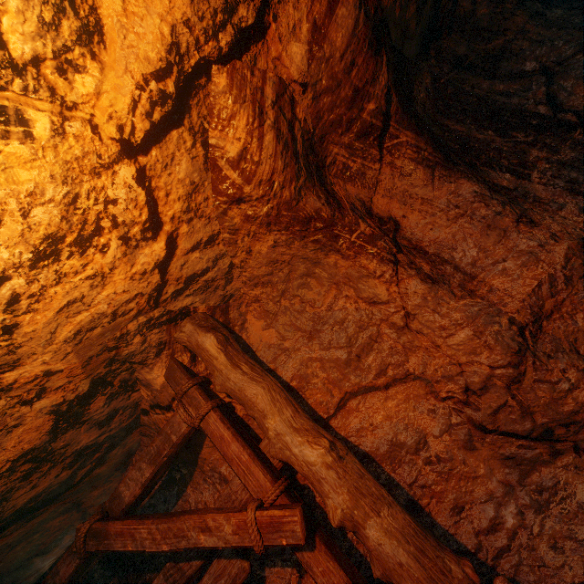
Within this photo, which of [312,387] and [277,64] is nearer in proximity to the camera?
[277,64]

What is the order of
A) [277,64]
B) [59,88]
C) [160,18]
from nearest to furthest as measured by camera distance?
[59,88] → [160,18] → [277,64]

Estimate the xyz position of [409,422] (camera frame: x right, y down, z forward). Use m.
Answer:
(0.99, 1.10, 2.46)

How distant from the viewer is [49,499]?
2.66m

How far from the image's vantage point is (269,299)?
3057 mm

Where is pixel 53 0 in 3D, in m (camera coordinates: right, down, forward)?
(-0.99, -1.21, 1.21)

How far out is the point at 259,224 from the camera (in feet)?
8.29

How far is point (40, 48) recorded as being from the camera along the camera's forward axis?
4.15ft

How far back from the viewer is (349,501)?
1789 millimetres

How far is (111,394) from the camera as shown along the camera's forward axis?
2619 mm

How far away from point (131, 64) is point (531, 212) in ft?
10.5

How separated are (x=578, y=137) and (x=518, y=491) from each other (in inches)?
127

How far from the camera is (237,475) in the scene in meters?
2.16

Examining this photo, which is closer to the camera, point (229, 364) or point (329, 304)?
point (229, 364)

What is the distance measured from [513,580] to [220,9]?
418cm

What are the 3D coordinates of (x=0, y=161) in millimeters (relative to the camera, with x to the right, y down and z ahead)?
(-1289, -575, 1291)

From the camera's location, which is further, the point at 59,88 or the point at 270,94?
the point at 270,94

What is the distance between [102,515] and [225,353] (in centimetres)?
162

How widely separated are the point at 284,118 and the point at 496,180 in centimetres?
215

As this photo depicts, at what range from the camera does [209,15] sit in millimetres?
1606

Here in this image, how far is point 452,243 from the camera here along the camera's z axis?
2689 millimetres

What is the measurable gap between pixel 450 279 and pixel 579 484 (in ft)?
5.81

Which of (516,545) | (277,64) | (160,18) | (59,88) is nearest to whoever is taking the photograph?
(59,88)
